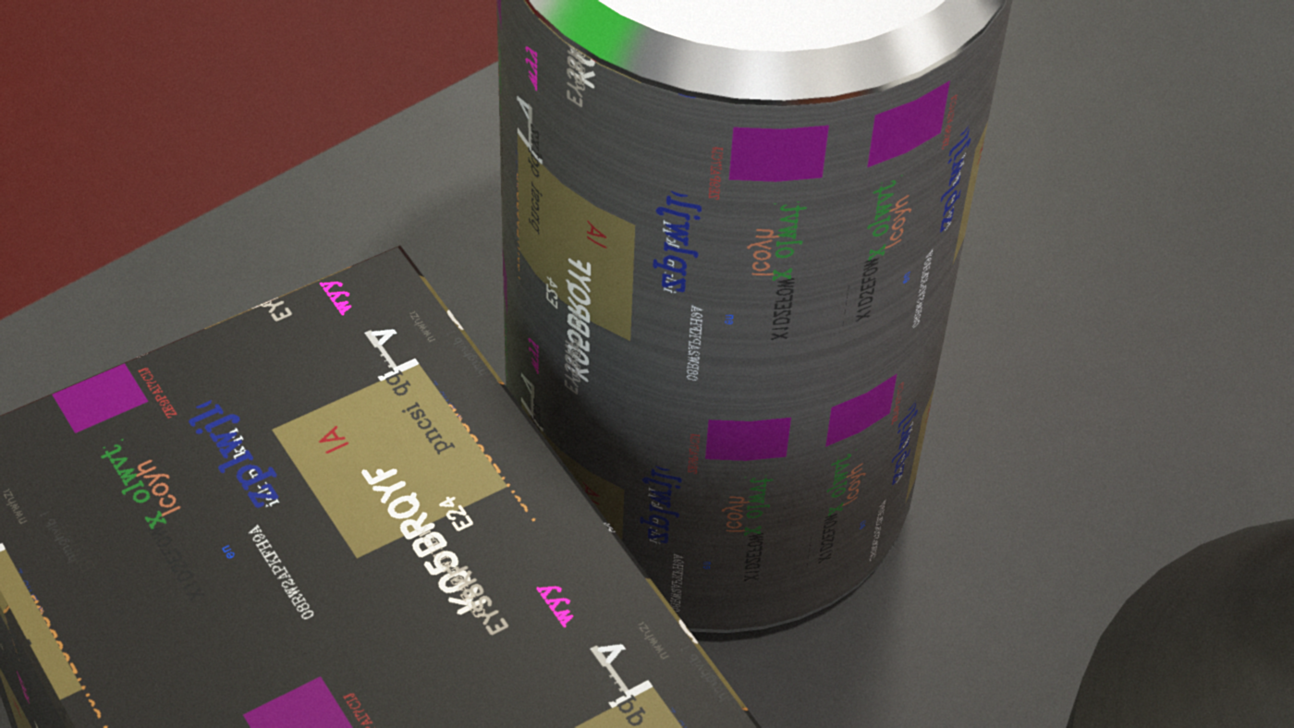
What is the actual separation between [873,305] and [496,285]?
0.381ft

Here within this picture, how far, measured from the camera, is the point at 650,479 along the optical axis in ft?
1.10

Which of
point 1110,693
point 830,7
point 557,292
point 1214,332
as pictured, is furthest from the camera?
point 1214,332

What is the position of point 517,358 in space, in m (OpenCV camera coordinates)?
(-0.019, -0.001, 0.344)

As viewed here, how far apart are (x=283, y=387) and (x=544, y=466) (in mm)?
35

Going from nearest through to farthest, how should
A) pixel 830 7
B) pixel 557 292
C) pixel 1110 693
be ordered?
pixel 1110 693, pixel 830 7, pixel 557 292

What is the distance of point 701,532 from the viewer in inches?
13.46

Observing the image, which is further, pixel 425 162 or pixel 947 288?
pixel 425 162

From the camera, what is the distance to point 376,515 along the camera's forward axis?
0.937 feet

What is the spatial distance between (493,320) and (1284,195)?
14.8 cm

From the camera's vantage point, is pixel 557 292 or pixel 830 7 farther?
pixel 557 292

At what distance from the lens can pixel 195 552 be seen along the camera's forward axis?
0.28 meters

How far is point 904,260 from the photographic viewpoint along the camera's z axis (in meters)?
0.31

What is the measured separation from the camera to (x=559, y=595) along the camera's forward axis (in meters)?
0.28

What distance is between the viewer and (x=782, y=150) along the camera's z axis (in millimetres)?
281

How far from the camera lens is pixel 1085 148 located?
43.7 centimetres

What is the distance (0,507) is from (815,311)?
0.10m

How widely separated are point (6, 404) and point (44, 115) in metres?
0.97

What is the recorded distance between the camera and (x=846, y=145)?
282mm

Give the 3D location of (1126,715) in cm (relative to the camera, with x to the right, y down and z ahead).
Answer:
(4.6, 3.4, 22.8)

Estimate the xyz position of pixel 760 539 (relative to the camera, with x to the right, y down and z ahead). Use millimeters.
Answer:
(17, 26, 344)

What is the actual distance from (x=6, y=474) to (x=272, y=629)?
0.134 feet
